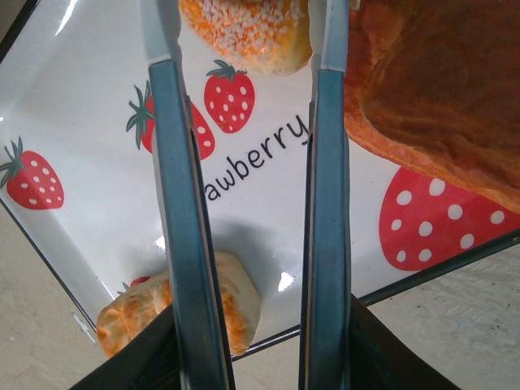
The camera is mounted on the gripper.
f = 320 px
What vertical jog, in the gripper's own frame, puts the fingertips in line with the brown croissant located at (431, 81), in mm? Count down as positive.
-56
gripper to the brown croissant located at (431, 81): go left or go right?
right
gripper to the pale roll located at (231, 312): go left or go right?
left
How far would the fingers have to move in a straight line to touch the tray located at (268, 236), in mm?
106
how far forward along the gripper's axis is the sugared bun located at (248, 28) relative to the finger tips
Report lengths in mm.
69
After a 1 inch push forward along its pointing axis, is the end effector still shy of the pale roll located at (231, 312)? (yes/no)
yes
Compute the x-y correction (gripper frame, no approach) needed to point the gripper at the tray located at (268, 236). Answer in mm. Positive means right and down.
3, 44
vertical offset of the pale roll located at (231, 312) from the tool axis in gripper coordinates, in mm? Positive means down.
69
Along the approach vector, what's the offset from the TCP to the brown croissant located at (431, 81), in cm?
4.9
